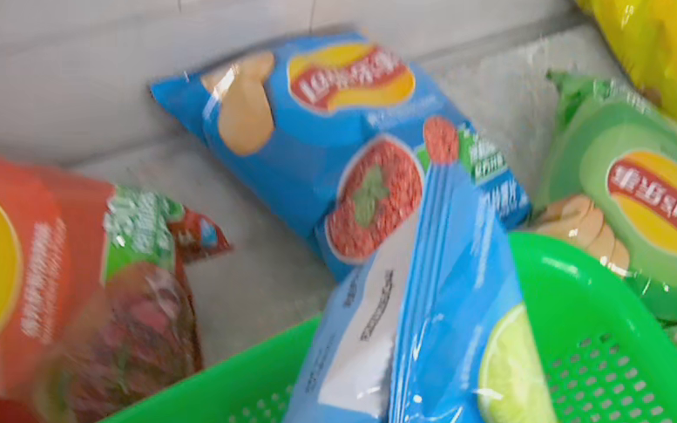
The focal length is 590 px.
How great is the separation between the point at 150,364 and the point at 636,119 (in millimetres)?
346

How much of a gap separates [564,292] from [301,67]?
0.643 ft

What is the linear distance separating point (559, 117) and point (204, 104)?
0.260 m

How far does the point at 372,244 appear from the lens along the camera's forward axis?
0.311 m

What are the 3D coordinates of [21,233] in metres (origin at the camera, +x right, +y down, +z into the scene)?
(-0.141, 0.012, 0.266)

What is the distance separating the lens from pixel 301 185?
343 mm

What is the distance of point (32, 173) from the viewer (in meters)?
0.280

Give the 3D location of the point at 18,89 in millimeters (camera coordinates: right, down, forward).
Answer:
(-183, -61, 359)

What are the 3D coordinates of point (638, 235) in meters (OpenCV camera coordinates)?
(0.180, 0.016, 0.353)

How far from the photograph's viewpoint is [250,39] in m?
0.421

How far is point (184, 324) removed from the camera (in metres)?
0.285

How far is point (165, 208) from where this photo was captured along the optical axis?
289 mm

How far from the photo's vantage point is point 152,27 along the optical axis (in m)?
0.379

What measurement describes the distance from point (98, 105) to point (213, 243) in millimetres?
137

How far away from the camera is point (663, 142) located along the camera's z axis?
40.7 cm

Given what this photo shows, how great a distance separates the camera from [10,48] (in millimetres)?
342
